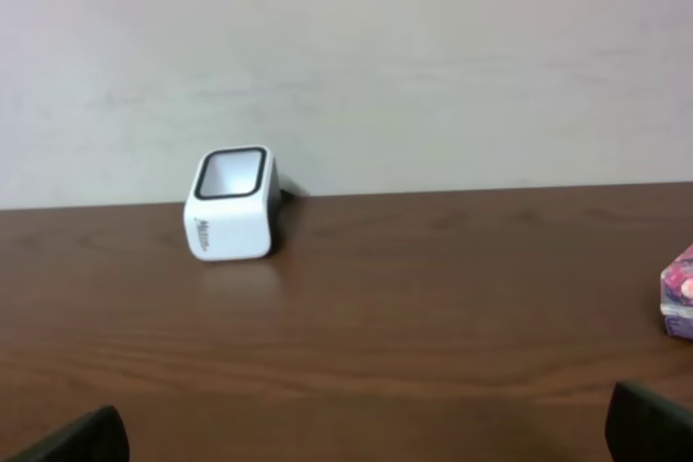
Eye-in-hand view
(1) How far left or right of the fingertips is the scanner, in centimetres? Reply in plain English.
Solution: 12.3 cm left to line up with the scanner.
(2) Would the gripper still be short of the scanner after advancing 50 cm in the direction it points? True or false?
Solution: false
